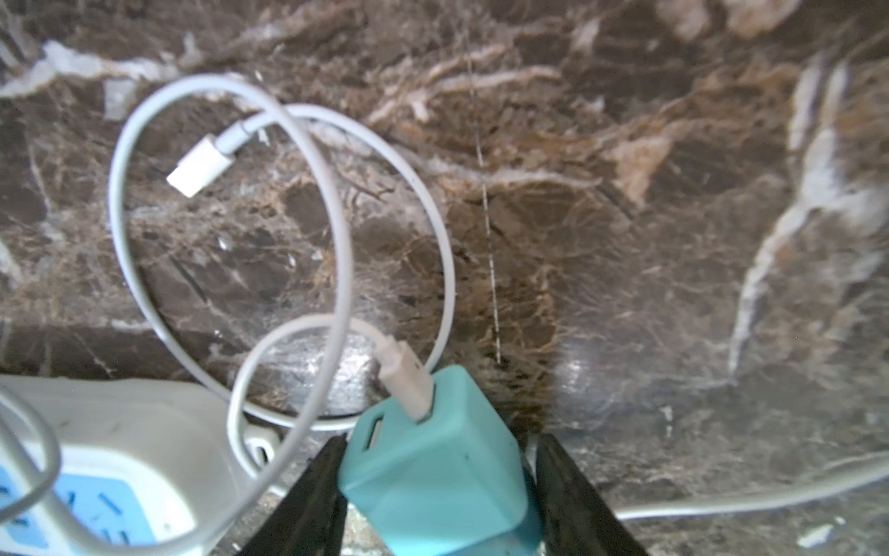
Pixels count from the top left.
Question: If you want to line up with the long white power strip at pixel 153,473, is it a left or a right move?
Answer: left

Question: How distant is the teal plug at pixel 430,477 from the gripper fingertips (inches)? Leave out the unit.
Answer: 0.8

